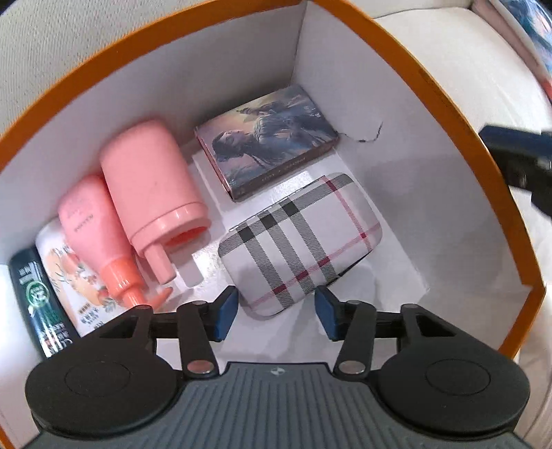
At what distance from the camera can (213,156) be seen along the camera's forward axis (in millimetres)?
160

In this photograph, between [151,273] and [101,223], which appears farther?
[151,273]

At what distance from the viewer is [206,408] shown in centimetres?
4.5

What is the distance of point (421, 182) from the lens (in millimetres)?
137

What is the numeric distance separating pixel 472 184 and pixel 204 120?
18.1 cm

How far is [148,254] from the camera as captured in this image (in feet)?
0.436

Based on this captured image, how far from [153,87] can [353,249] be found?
6.31 inches

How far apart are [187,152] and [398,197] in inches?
6.14

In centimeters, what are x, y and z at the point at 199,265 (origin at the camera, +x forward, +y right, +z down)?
(16.8, -5.4, 2.2)

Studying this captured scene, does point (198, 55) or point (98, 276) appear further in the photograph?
point (98, 276)

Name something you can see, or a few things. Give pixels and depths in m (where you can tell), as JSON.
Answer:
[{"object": "slimmer pink bottle", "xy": [93, 231], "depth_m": 0.134}, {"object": "floral tube", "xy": [69, 280], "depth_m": 0.140}, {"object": "orange box", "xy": [449, 114]}, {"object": "dark green tube", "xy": [35, 297]}, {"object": "plaid case", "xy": [300, 242], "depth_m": 0.155}, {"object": "large pink bottle", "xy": [155, 183], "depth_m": 0.130}]

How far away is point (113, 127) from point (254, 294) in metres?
0.137

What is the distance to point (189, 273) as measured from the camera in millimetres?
166

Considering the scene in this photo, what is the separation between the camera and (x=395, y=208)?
17.2cm

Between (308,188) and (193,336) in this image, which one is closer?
(193,336)

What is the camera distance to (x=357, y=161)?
17.9cm

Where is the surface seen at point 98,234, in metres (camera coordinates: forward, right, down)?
(0.135, -0.115, 0.001)

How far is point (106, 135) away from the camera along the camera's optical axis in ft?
0.412
